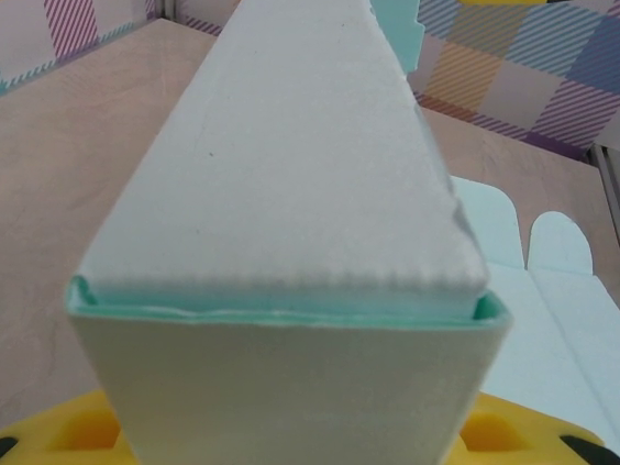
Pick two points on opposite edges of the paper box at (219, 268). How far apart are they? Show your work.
Physical size ~ 4.5 cm
Edge pixels: (70, 308), (460, 205)
Size in the image = sqrt((460 - 70)**2 + (308 - 205)**2) = 403 px
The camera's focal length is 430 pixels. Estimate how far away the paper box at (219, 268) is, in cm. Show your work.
Distance from the camera = focal length * physical size / size in the image = 430 * 4.5 / 403 = 4.8 cm
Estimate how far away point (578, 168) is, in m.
0.59
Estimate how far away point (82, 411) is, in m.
0.07
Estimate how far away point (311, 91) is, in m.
0.07
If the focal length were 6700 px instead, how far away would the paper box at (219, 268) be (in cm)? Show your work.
Distance from the camera = focal length * physical size / size in the image = 6700 * 4.5 / 403 = 74.8 cm
